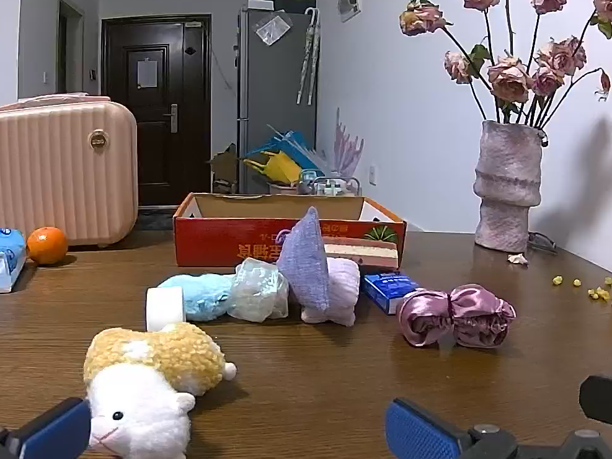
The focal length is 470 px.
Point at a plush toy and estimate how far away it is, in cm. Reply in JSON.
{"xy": [143, 381], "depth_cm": 27.4}
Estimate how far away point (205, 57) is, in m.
4.477
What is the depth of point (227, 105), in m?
4.680
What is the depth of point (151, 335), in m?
0.322
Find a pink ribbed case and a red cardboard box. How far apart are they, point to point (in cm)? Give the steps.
Pink ribbed case: pixel (50, 160), depth ≈ 65.9 cm
Red cardboard box: pixel (216, 230), depth ≈ 62.2 cm
Offset in the image plane ≈ 28.8 cm
Depth offset = 65.9 - 62.2 = 3.7 cm
Total distance = sqrt(offset in the image plane^2 + depth offset^2) = sqrt(28.8^2 + 3.7^2) = 29.0 cm
